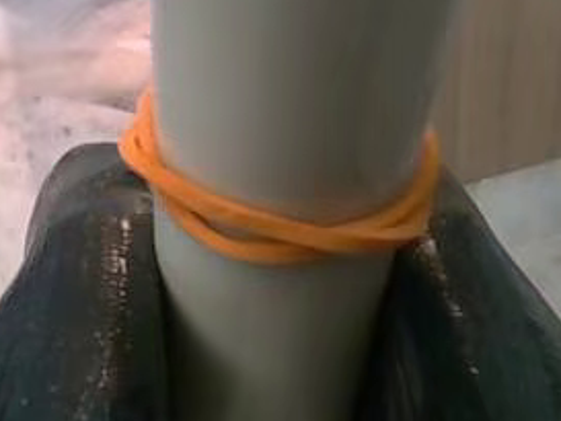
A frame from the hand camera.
What depth would a depth sensor at the camera report for pixel (x=165, y=302)?
[A] 0.07 m
[B] 0.05 m
[A] 0.07 m

Less than 0.1 m between the lens and pixel (x=206, y=245)?
[A] No
[B] Yes
[B] Yes

Depth estimate for pixel (x=344, y=292), please.
[A] 0.07 m
[B] 0.15 m
[C] 0.03 m
[A] 0.07 m

the depth at pixel (x=200, y=282)?
[A] 0.07 m
[B] 0.03 m
[A] 0.07 m

Depth to pixel (x=255, y=325), please.
[A] 0.15 m
[B] 0.07 m
[B] 0.07 m

Find the distance between pixel (x=167, y=298) and the camera.
[A] 0.25 m
[B] 0.07 m
[C] 0.04 m
[D] 0.13 m
[B] 0.07 m

Kindly provide the distance between pixel (x=344, y=292) and pixel (x=200, y=282). A rough figure will do.
0.01 m

